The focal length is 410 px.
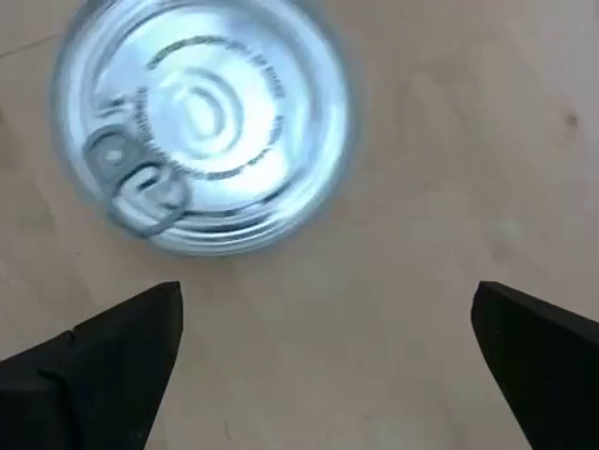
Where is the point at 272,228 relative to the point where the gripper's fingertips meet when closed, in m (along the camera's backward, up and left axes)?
(-0.038, 0.018, 0.017)

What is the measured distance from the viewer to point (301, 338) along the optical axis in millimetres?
149

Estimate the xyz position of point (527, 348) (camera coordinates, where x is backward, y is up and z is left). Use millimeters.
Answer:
(-86, -26, -48)

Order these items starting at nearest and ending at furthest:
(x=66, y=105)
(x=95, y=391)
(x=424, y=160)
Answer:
(x=95, y=391) → (x=66, y=105) → (x=424, y=160)

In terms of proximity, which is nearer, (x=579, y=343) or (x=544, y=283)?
(x=579, y=343)

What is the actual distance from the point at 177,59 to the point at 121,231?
6.4 cm

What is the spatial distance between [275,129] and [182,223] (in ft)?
0.154

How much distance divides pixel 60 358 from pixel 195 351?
82 mm

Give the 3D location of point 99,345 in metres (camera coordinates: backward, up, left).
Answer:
(-0.068, -0.021, 0.034)

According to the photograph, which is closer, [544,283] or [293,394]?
[293,394]

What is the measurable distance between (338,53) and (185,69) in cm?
5.9

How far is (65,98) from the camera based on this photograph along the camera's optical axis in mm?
136

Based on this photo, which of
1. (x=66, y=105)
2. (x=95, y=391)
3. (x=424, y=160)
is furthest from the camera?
(x=424, y=160)

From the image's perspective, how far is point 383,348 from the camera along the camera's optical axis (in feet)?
0.507

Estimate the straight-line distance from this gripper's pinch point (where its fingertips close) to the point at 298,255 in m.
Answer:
0.043

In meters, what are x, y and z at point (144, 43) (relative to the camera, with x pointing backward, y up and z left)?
(-0.141, 0.064, 0.055)

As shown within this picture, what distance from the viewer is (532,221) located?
0.170 metres

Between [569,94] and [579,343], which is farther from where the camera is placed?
[569,94]

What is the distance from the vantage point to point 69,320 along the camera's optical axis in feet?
0.444

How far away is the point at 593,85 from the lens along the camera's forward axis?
17.9cm

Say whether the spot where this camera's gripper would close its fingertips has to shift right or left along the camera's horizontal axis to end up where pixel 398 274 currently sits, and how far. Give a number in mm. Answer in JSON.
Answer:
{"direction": "right", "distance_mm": 31}

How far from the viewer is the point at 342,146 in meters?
0.154

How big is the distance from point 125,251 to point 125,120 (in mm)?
46

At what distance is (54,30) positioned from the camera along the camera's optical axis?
140 mm

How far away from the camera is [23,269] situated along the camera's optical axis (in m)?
0.134

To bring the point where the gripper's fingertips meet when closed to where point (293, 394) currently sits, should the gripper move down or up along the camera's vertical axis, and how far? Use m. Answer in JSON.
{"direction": "down", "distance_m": 0.042}

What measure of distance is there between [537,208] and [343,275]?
0.087m
